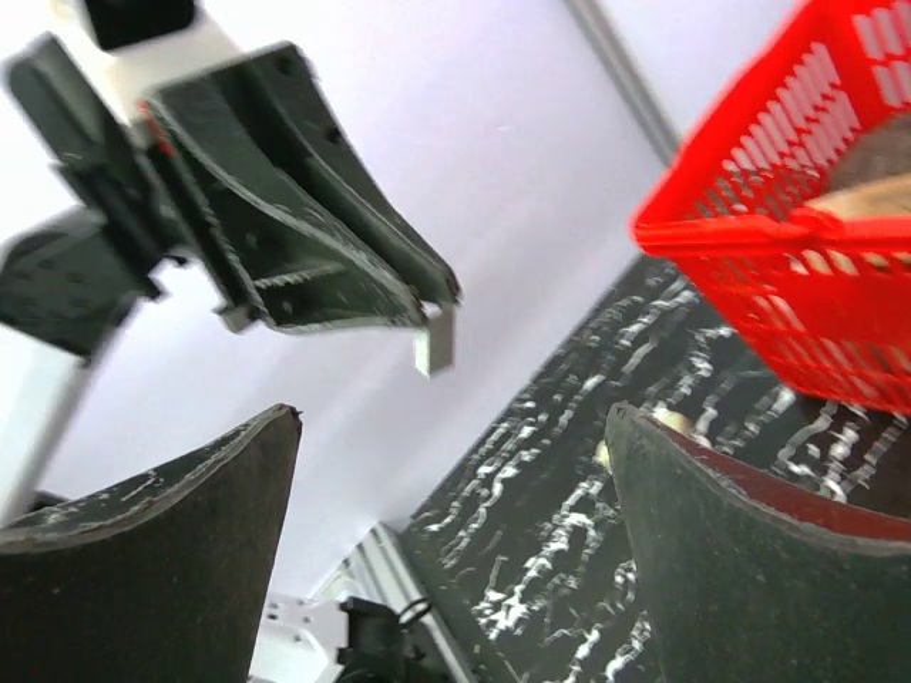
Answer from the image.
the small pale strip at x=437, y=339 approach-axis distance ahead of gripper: 44 millimetres.
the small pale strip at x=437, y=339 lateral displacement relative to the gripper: Left by 6 millimetres.
